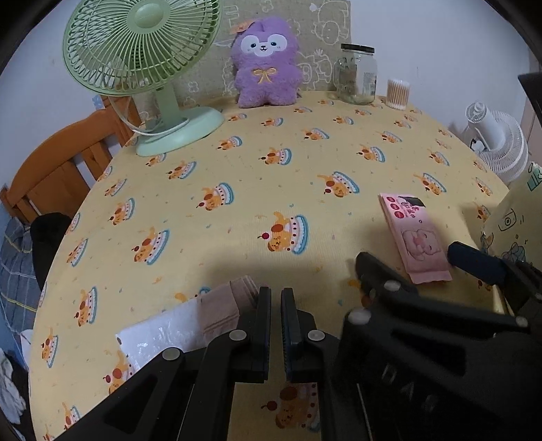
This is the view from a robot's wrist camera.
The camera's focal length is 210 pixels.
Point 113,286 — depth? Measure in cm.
About 13.9 cm.

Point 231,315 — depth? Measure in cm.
About 10.6 cm.

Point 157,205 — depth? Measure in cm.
About 20.4 cm.

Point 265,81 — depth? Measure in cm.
About 34.9 cm.

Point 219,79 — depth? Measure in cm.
About 42.7 cm.

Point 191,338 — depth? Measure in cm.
About 9.7 cm.

